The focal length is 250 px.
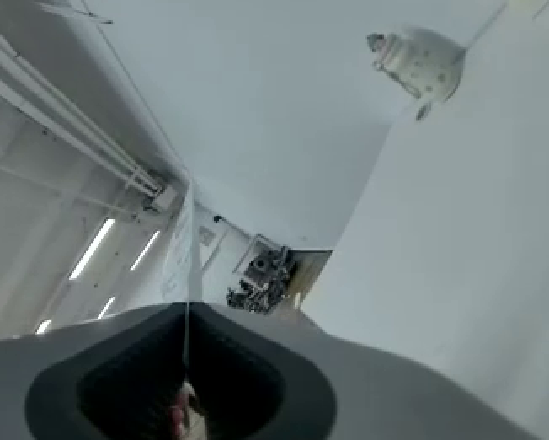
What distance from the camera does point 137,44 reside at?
3.119 feet

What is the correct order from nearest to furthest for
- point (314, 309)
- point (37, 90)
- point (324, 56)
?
point (314, 309), point (324, 56), point (37, 90)

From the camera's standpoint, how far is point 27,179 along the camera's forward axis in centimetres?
232.3

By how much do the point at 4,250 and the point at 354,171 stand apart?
450.3 cm

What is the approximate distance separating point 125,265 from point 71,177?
12.166ft

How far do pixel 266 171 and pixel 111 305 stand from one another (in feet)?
22.006

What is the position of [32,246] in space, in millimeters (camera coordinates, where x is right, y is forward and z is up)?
(-3855, 2945, -604)

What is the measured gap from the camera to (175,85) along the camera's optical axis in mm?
1216

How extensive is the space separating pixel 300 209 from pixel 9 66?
8.214 feet

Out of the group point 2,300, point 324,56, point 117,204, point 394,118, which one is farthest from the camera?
point 117,204

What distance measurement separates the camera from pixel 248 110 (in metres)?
1.158

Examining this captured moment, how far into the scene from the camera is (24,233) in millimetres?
2664

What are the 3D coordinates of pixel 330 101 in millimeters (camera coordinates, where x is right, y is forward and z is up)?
(213, 859, 396)

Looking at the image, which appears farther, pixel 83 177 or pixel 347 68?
pixel 83 177

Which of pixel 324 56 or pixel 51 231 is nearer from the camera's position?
pixel 324 56

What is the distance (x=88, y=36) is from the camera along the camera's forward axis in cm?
100.7

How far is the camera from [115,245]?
5.456m

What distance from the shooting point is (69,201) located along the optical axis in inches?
130.43

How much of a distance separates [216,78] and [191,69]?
14.2 centimetres

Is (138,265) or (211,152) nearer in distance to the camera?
(211,152)

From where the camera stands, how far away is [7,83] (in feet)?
3.083

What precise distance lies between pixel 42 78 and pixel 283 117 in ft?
5.774

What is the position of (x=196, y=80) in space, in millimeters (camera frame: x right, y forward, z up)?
(-348, 1086, 685)
